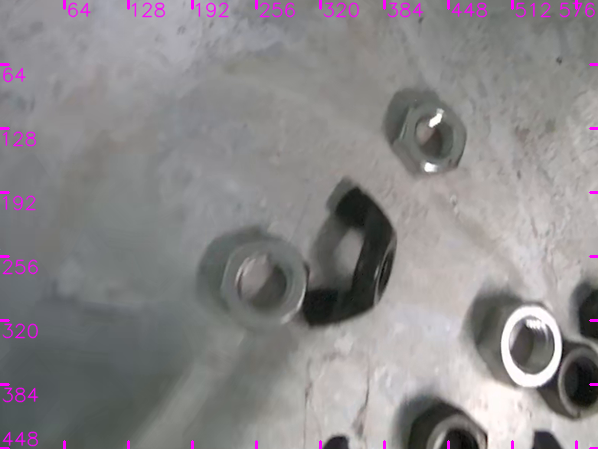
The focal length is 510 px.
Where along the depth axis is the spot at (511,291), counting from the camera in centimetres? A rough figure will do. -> 17 centimetres.
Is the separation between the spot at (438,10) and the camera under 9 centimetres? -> No.
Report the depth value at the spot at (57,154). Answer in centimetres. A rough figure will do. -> 15 centimetres.
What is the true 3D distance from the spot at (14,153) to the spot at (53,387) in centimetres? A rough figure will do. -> 5 centimetres.
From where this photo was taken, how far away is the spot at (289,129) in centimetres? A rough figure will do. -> 16 centimetres.
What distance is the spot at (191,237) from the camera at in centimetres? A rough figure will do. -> 16 centimetres.
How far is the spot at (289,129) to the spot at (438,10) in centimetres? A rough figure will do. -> 7 centimetres.
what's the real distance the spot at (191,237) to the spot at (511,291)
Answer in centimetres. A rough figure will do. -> 10 centimetres.
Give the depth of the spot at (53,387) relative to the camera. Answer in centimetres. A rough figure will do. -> 15 centimetres.
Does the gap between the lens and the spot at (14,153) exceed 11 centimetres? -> Yes.
